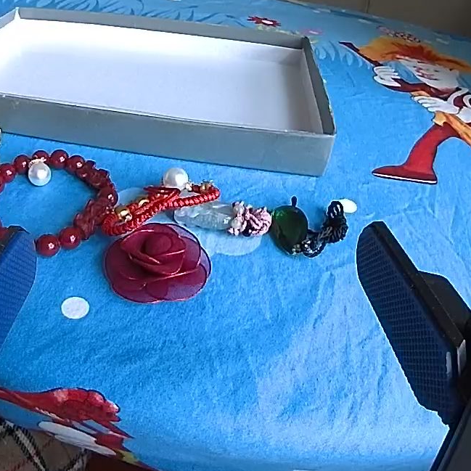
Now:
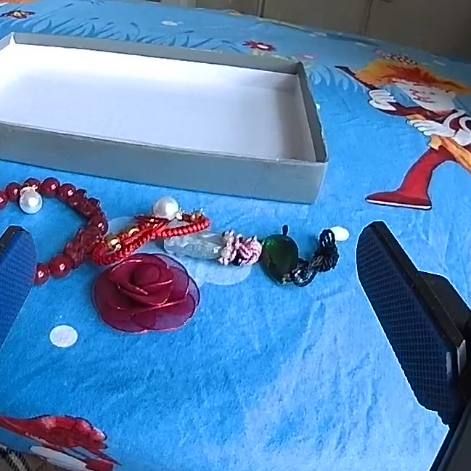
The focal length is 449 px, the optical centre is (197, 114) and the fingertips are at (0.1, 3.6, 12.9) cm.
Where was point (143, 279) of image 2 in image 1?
[155, 248]
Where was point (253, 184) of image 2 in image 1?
[261, 156]
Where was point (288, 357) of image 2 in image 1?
[299, 327]
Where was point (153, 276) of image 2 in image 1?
[165, 246]
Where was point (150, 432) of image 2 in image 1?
[164, 403]
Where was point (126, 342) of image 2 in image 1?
[138, 313]
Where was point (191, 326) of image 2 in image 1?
[203, 296]
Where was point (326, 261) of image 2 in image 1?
[335, 232]
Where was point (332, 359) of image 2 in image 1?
[343, 329]
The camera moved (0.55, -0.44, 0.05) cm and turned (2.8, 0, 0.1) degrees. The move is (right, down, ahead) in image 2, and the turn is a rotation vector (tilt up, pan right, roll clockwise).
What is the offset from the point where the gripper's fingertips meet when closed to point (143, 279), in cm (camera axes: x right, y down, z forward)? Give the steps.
In image 1: (155, 248)
Lens distortion: too large to triangulate
Depth ~ 19.0 cm
Right of the camera ~ -2.4 cm
Down from the camera ~ 7.4 cm
From the fingertips = (right, down, depth) - fingertips = (-2.4, 7.4, 19.0) - (0.1, 3.6, 12.9) = (-2.5, 3.8, 6.1) cm
Is that point where the fingertips would close? no
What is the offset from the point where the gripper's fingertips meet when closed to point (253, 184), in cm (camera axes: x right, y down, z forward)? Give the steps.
In image 1: (261, 156)
Lens distortion: small
Without the rotation = (261, 156) rotated by (-2.8, 0, -0.1) degrees = (261, 178)
Shift in x = 261 - 253 = 8 px, too small to triangulate
Depth ~ 27.5 cm
Right of the camera = (x - centre x) * depth / focal length = (253 - 197) * 27.5 / 449 = 3.4 cm
Down from the camera = (y - centre y) * depth / focal length = (184 - 114) * 27.5 / 449 = 4.3 cm
From the fingertips = (right, down, depth) - fingertips = (3.4, 4.3, 27.5) - (0.1, 3.6, 12.9) = (3.3, 0.7, 14.6) cm
Is that point where the fingertips would close? no
